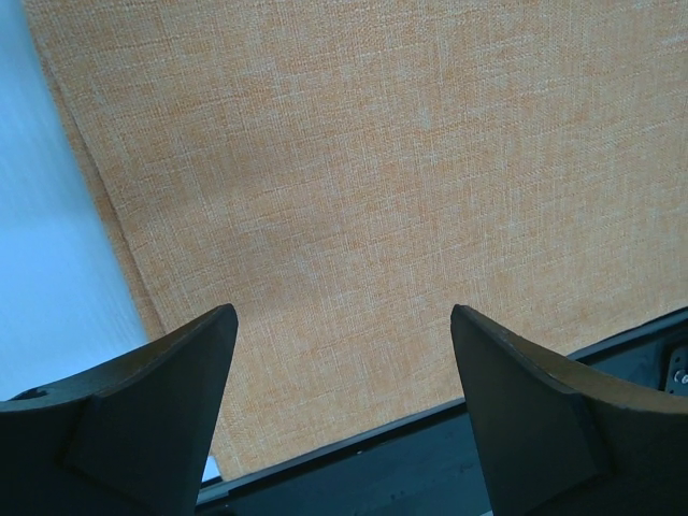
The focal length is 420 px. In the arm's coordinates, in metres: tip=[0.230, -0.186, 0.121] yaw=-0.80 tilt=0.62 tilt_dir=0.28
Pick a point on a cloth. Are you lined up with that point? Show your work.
Cloth: pixel (345, 169)
Where the gripper would land if it went straight down: (287, 237)
Offset right in the image ≈ 0.034 m
Offset up in the image ≈ 0.037 m
Image right, in the arm's axes = (cos(yaw), sin(yaw)) = (cos(-0.80), sin(-0.80)) = (0.697, -0.717)
Image up, in the arm's axes = (-sin(yaw), cos(yaw)) = (0.717, 0.697)
Move = offset right × image right + offset up × image up = 0.034 × (0.697, -0.717) + 0.037 × (0.717, 0.697) = (0.050, 0.001) m
New position = tip + move = (0.230, -0.186) + (0.050, 0.001) = (0.280, -0.185) m
Length of the move = √(0.050² + 0.001²) = 0.050 m
Lined up (within 0.02 m)? 0.050 ≥ 0.02, so no
